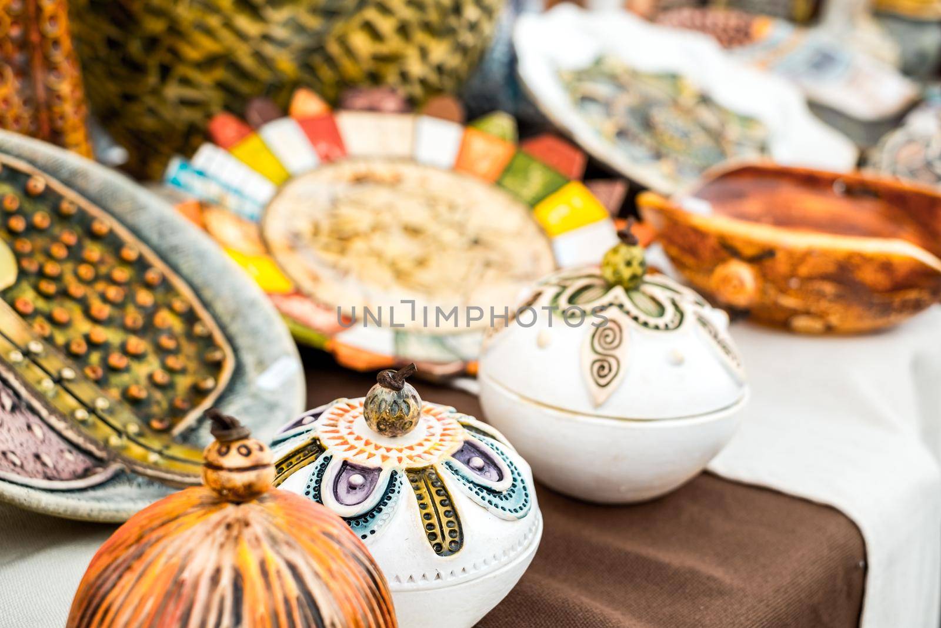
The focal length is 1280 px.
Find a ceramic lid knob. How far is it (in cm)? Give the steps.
Pixel: (236, 461)
Endpoints: (214, 409), (252, 498)
Span in the image = sqrt((252 - 214)^2 + (498 - 409)^2) = 97 px
True span ≈ 3.5 cm
Distance from the camera = focal length * true span / span in the image = 1280 * 3.5 / 97 = 46.2 cm
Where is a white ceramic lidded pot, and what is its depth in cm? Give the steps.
Pixel: (614, 379)
Endpoints: (480, 361), (746, 398)
Span in the image = sqrt((746 - 480)^2 + (398 - 361)^2) = 269 px
True span ≈ 13.1 cm
Distance from the camera = focal length * true span / span in the image = 1280 * 13.1 / 269 = 62.3 cm
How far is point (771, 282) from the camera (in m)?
0.859
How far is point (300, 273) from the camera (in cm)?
79.2
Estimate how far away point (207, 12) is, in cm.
84.4
